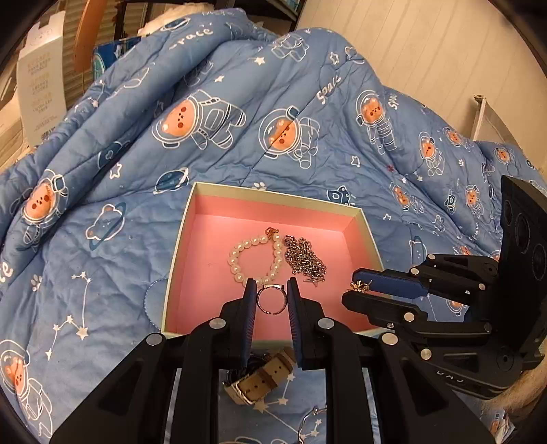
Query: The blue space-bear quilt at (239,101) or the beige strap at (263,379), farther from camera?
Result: The blue space-bear quilt is further.
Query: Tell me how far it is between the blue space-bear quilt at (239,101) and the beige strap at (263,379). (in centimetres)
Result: My estimate is 27.5cm.
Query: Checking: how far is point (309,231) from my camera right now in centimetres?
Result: The camera is 26.4cm from point (309,231).
